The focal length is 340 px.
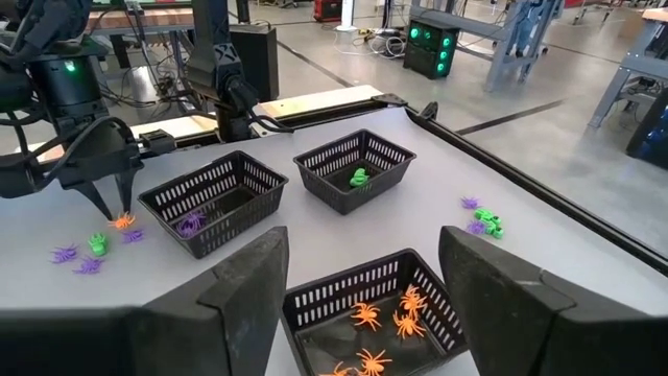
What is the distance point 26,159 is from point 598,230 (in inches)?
27.74

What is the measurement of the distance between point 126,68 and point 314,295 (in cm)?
317.1

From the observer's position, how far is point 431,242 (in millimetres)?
444

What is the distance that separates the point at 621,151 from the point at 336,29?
11.900ft

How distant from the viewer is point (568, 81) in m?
3.583

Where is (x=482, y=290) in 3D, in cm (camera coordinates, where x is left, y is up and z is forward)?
(-3.6, -2.6, 8.1)

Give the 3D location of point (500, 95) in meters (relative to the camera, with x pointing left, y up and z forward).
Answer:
(-1.609, 0.852, 3.202)

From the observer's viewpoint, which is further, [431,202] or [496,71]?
[496,71]

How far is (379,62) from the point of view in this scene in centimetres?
388.1

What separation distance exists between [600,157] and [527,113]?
71.0 cm

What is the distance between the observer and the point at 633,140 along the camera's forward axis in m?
2.476

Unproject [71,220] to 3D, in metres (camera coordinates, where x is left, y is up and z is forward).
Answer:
(0.351, -0.049, 0.449)

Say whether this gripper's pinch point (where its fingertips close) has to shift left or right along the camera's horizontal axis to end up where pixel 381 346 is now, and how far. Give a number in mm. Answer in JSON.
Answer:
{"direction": "right", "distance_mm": 37}

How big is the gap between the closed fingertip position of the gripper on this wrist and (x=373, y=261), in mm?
246

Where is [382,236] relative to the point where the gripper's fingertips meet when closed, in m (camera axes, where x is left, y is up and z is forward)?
(-0.056, -0.051, 0.340)

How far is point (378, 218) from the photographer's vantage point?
1.565ft

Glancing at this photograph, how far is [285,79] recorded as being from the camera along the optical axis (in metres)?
3.336

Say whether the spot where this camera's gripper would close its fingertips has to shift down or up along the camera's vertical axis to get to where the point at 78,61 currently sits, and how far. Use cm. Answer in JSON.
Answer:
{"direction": "up", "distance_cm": 14.5}

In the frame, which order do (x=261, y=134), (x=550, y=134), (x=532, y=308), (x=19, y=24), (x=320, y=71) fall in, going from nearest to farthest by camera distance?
(x=532, y=308) < (x=19, y=24) < (x=261, y=134) < (x=550, y=134) < (x=320, y=71)

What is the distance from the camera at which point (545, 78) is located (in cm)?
364.9

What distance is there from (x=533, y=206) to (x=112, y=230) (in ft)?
1.966

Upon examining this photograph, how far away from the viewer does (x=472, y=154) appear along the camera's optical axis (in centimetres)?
61.5

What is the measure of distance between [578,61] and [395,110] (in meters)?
4.748

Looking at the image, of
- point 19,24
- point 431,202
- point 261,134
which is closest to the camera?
point 19,24

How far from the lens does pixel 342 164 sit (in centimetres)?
56.9

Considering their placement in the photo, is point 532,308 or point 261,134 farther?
point 261,134
